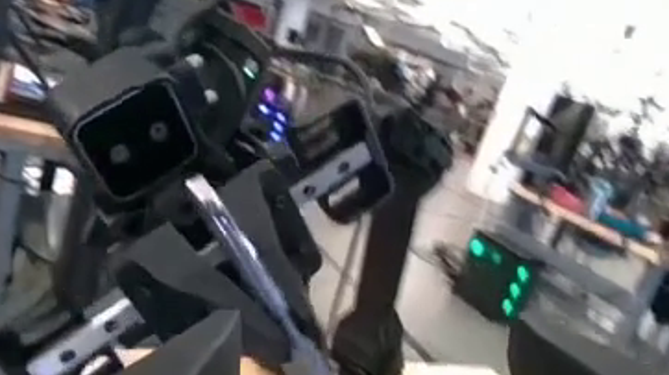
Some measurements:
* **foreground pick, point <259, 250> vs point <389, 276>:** point <259, 250>
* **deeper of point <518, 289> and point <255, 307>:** point <518, 289>
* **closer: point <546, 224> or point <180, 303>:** point <180, 303>
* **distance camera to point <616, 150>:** 159 inches
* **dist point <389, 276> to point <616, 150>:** 151 inches
